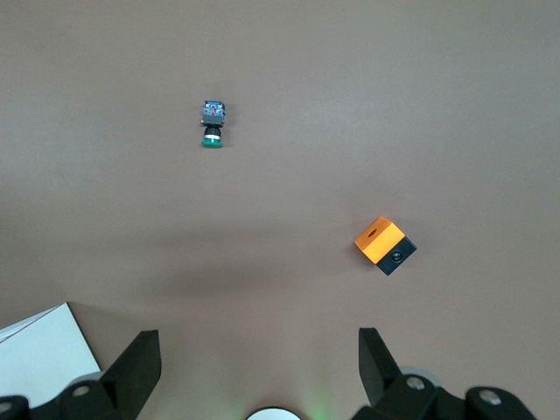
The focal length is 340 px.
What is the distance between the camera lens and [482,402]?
9.3 cm

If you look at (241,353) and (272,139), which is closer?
(272,139)

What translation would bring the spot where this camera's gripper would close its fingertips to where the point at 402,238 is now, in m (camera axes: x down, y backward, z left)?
(-0.013, -0.414, -0.216)

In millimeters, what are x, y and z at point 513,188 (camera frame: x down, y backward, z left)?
(-43, -638, -439)

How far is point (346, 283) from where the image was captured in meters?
0.67

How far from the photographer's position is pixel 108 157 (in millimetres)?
640

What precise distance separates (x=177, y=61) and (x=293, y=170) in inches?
11.42

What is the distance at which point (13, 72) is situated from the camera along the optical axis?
2.031 feet

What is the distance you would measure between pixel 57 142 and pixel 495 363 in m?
0.98

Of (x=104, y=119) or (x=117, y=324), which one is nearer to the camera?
(x=104, y=119)

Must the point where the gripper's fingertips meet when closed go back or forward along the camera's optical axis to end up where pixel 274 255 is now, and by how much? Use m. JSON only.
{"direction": "forward", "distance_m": 0.500}

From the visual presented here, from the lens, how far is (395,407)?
0.308ft

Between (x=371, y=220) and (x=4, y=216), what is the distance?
71.6 cm

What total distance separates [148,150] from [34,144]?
0.22m

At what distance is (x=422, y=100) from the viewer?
0.62 metres

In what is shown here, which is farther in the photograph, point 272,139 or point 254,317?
point 254,317

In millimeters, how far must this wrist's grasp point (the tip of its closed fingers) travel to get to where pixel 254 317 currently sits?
543

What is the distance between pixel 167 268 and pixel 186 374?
23.1cm

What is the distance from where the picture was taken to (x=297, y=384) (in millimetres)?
703

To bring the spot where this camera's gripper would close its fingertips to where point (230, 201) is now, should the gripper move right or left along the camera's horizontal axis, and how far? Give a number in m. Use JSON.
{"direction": "left", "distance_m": 0.088}

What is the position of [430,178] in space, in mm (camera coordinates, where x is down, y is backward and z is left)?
(-63, -637, -280)

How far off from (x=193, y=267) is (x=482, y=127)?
0.61 meters

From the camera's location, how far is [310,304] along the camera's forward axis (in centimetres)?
67.7

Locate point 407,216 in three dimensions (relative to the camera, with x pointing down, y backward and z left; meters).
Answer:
(0.010, -0.649, -0.240)

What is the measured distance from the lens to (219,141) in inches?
24.19
